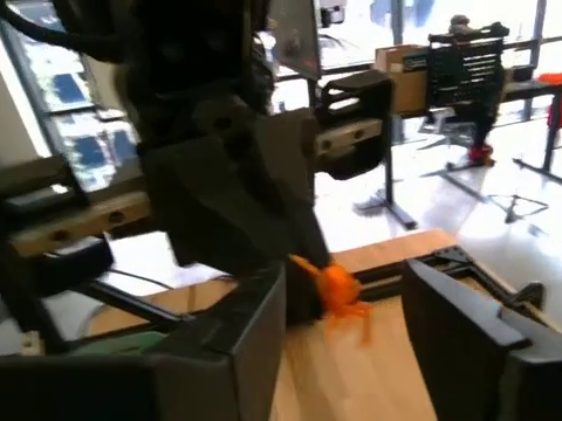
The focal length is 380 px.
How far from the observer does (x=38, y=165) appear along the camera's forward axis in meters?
0.14

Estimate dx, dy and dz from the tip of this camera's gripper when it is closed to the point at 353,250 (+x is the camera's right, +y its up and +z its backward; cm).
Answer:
(14.0, -7.1, -72.2)

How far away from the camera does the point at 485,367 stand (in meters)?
0.06

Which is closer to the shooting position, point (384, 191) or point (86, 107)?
point (384, 191)

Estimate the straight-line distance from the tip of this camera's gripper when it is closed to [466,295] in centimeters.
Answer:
3.5

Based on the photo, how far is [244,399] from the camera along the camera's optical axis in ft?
0.21

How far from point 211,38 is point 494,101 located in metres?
2.46

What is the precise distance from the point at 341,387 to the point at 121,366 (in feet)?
1.84

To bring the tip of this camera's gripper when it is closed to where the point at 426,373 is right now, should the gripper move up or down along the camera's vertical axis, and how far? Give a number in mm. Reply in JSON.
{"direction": "down", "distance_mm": 19}

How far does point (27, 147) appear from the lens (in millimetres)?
3151

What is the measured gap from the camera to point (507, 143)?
3341 mm

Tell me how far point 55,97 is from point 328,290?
3810 millimetres

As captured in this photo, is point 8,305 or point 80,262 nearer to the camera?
point 80,262

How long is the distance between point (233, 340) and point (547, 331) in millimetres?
53

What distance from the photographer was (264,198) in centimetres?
15.5

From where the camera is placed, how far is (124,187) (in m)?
0.17

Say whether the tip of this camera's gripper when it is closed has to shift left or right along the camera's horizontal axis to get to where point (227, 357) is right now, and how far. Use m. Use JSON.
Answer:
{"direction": "left", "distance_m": 0.028}

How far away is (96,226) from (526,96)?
8.894ft

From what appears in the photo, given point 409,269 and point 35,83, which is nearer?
point 409,269

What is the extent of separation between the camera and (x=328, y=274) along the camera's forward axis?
128 mm

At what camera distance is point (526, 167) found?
3.04 m

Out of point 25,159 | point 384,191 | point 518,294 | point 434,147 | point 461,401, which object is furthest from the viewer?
point 434,147

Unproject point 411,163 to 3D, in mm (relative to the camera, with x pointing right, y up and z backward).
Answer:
(1226, 444, -3472)

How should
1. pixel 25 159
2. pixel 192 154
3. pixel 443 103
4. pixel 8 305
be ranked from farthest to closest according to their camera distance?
pixel 25 159 > pixel 443 103 > pixel 8 305 > pixel 192 154

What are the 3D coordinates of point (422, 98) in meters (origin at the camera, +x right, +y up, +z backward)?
(0.827, 0.654, -2.157)

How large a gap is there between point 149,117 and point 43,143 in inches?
145.12

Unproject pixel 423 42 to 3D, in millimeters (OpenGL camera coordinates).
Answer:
(820, 968, -2119)
